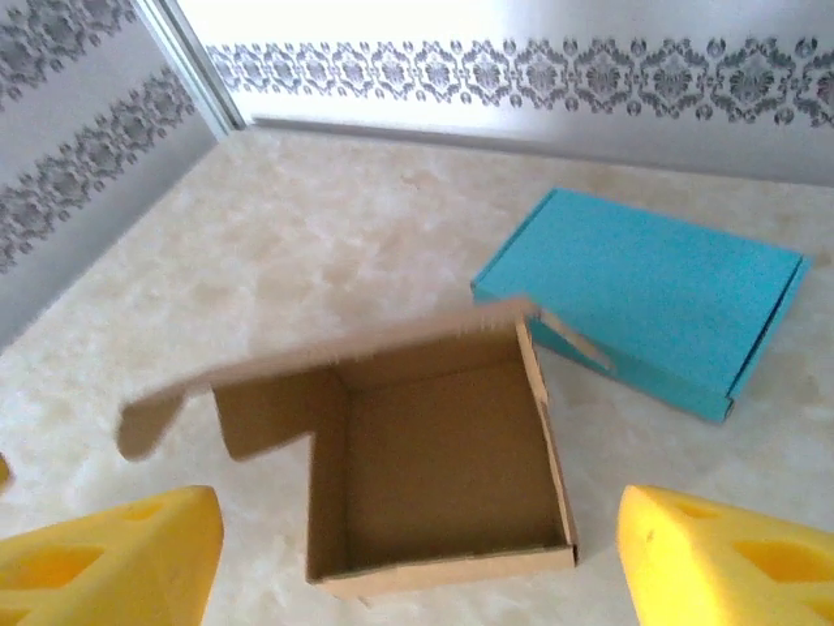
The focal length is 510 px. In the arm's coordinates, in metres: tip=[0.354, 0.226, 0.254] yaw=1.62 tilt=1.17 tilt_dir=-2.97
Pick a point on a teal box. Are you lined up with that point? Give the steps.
Teal box: pixel (682, 300)
Where the gripper would land if lowered straight down: below the picture
Offset right in the picture ≈ 0.131 m
Offset up in the picture ≈ 0.203 m
Picture right, in the arm's axes = (cos(yaw), sin(yaw)) = (cos(1.62), sin(1.62)) = (-0.049, 0.999)
Picture up, in the arm's axes = (-sin(yaw), cos(yaw)) = (-0.999, -0.049)
Move = offset right × picture right + offset up × picture up = 0.131 × (-0.049, 0.999) + 0.203 × (-0.999, -0.049) = (-0.209, 0.121) m
New position = tip + move = (0.354, 0.226) + (-0.209, 0.121) = (0.145, 0.347) m
Distance to move = √((-0.209)² + 0.121²) = 0.241 m
Lined up (within 0.02 m)? 0.241 ≥ 0.02, so no
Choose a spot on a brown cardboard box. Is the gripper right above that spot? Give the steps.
Brown cardboard box: pixel (438, 488)
Where the gripper would land if lowered straight down: below the picture
Offset right in the picture ≈ -0.053 m
Offset up in the picture ≈ 0.104 m
Picture right, in the arm's axes = (cos(yaw), sin(yaw)) = (cos(1.62), sin(1.62)) = (-0.049, 0.999)
Picture up, in the arm's axes = (-sin(yaw), cos(yaw)) = (-0.999, -0.049)
Move = offset right × picture right + offset up × picture up = -0.053 × (-0.049, 0.999) + 0.104 × (-0.999, -0.049) = (-0.101, -0.058) m
New position = tip + move = (0.354, 0.226) + (-0.101, -0.058) = (0.253, 0.168) m
Distance to move = √((-0.101)² + (-0.058)²) = 0.116 m
Lined up (within 0.02 m)? 0.116 ≥ 0.02, so no
